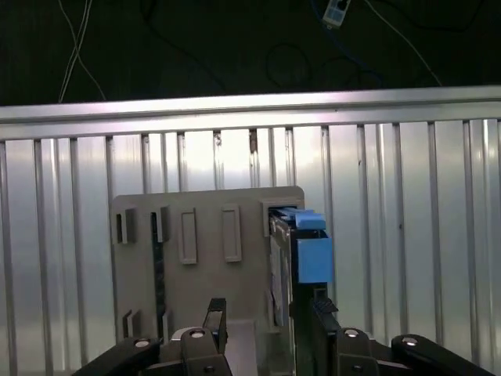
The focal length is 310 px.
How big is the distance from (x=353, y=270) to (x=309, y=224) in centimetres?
19.0

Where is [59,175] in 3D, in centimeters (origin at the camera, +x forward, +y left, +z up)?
(33.2, 20.4, 1.8)

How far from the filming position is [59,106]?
13.06 inches

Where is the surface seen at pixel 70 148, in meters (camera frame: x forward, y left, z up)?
(0.334, 0.193, 0.047)

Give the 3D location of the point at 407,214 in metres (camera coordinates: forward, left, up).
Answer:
(0.334, -0.172, -0.025)

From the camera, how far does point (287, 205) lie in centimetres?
29.7

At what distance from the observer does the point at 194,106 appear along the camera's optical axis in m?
0.33

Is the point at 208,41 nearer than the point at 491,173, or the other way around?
the point at 491,173

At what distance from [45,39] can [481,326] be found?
1.47 metres

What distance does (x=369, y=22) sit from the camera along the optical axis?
1.13 meters

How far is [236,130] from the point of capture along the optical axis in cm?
33.4

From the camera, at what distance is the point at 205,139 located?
1.094 ft

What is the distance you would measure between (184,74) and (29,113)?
0.88 metres

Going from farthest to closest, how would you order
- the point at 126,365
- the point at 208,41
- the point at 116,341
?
the point at 208,41 > the point at 116,341 > the point at 126,365

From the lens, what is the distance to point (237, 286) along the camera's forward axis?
0.32m

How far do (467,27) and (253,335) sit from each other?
4.536ft

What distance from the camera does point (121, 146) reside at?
33.3cm

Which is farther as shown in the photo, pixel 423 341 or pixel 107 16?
pixel 107 16

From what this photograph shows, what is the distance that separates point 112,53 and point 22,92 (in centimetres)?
36.4

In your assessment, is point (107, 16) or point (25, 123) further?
point (107, 16)

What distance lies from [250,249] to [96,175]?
18.4cm

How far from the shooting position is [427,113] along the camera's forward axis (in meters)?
0.33

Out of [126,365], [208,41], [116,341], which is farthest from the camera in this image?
[208,41]
